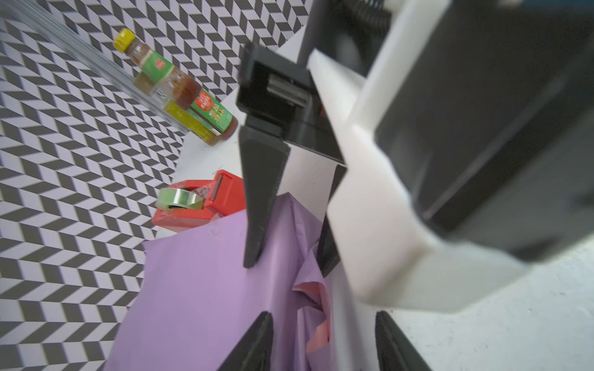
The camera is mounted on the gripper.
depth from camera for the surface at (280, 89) Approximately 3.3in
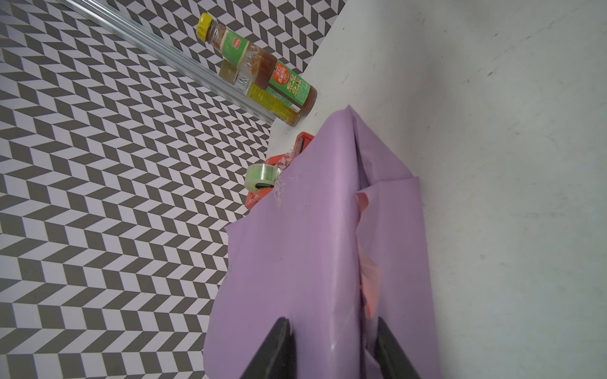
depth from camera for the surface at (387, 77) Approximately 9.1in
